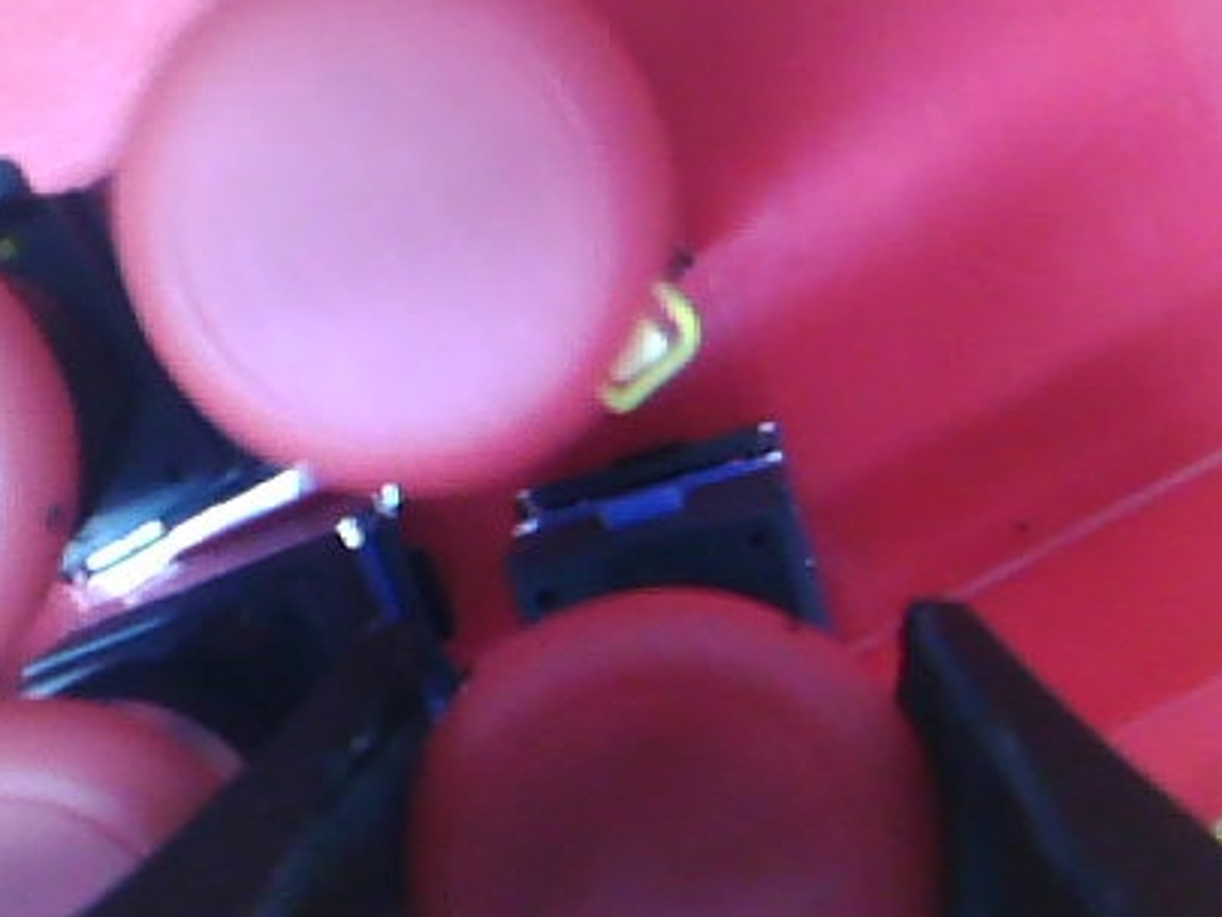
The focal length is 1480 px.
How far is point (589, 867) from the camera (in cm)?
9.5
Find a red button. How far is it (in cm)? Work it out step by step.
Pixel: (677, 861)
Edge pixels: (414, 838), (936, 838)
Span in the image = 936 − 414 = 522 px
Real span ≈ 3.4 cm
Distance = focal length × real span ÷ span in the image = 1480 × 3.4 ÷ 522 = 9.6 cm
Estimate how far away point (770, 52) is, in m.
0.17
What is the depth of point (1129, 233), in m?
0.17
